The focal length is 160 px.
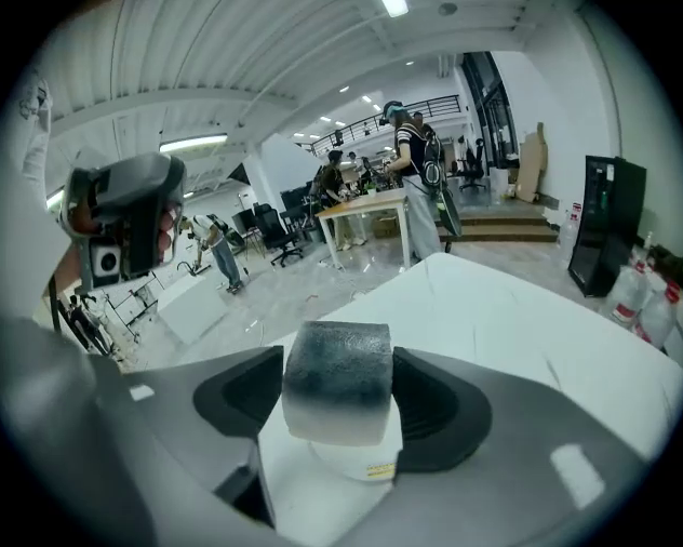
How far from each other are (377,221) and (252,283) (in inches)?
96.03

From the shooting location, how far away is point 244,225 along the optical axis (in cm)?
362.4

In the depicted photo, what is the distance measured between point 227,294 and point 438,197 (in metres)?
3.378

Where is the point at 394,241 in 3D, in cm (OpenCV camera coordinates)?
(83.0, -49.3, 244.1)

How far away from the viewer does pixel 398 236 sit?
2.559 m

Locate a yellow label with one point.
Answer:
(370, 470)

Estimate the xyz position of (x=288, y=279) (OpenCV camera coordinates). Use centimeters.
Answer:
(-81.2, 9.2, 241.4)

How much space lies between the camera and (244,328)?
1.685 meters

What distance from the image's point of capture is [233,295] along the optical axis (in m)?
2.503

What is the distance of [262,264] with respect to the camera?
342.3cm

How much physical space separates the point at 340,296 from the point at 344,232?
4.028 feet

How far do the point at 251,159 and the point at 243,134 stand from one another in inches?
30.77

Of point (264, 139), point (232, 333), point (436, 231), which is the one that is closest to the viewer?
point (436, 231)

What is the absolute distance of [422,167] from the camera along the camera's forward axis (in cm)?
110.9

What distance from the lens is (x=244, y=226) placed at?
362.6 cm

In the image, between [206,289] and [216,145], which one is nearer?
[206,289]

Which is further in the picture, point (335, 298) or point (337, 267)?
point (337, 267)

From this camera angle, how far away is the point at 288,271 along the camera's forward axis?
8.759 feet
